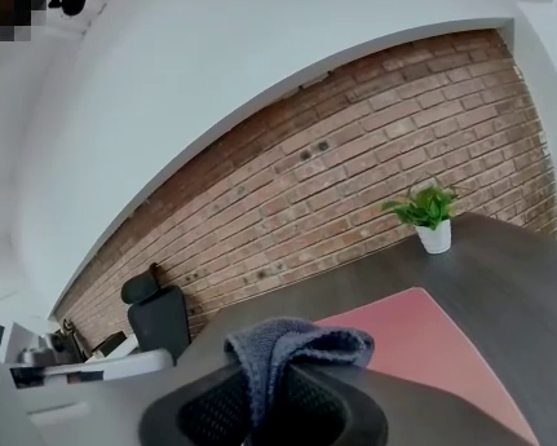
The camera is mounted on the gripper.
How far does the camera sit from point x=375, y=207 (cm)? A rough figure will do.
69
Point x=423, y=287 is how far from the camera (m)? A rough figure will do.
0.39
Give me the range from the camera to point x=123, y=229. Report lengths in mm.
992
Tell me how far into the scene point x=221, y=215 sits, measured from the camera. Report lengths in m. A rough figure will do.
0.83
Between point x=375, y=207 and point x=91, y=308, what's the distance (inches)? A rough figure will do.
97
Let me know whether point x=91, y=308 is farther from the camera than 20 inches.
yes
